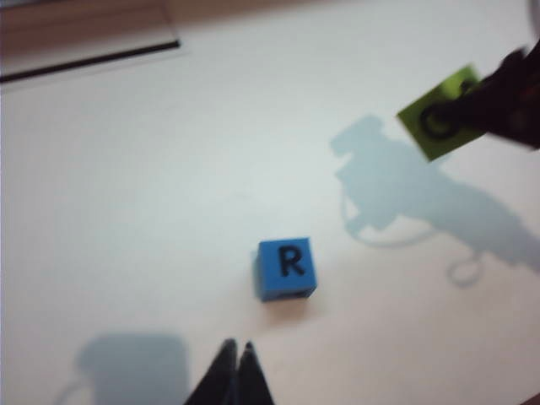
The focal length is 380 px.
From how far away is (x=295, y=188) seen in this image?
0.46 metres

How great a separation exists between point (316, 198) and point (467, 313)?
0.673ft

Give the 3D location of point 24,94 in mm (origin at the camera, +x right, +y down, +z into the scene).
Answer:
(-317, -138, 483)

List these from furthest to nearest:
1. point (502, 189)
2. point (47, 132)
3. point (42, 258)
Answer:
point (502, 189)
point (47, 132)
point (42, 258)

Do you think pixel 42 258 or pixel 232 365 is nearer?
pixel 232 365

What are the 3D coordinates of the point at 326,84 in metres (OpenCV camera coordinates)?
(0.071, -0.170, 0.547)

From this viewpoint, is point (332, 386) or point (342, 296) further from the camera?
point (342, 296)

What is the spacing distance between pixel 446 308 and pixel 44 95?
0.54 m

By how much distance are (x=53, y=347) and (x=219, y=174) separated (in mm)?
242

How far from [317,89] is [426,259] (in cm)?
27.1

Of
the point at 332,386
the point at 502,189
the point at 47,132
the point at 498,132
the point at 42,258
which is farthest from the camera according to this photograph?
the point at 502,189

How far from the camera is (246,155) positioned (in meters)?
0.48

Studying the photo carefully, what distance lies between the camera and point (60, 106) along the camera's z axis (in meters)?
0.48

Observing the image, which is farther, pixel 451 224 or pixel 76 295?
pixel 451 224

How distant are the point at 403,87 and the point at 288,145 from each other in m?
0.21

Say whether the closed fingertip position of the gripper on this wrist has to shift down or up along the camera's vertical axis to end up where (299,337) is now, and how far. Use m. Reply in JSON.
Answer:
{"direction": "down", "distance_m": 0.097}

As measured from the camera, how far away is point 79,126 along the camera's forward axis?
0.47 meters

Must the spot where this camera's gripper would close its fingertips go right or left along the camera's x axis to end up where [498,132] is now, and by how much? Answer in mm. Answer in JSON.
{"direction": "right", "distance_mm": 160}

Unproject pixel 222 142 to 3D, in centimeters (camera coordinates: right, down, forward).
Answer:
(-6.9, -7.8, 48.3)

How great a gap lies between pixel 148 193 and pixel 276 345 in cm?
21.9

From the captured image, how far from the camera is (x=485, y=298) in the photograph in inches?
16.74

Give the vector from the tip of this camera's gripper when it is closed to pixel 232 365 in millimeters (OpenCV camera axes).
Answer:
(-1, 0, -5)

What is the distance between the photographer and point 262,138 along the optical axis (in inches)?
19.36

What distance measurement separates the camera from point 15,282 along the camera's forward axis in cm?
38.1

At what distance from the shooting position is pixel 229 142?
484 mm

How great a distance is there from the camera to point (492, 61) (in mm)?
609

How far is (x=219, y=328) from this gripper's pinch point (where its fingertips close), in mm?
303
